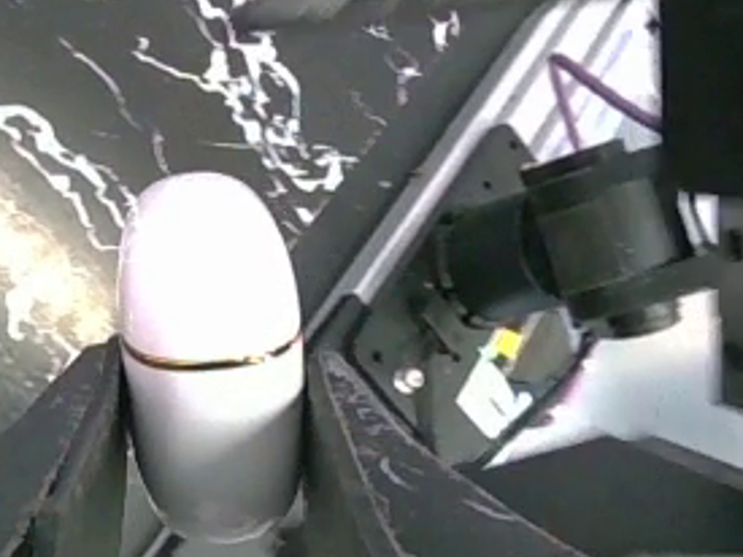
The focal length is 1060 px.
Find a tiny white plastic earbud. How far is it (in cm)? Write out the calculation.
Position in the image: (206, 271)
Edges: (199, 173), (226, 542)
Size in the image = sqrt((226 - 199)**2 + (542 - 173)**2) = 370 px
Real size ~ 4.8 cm
Depth = focal length * real size / size in the image = 1060 * 4.8 / 370 = 13.8 cm
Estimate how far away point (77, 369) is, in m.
0.134
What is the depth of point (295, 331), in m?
0.132
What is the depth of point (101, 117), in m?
0.477
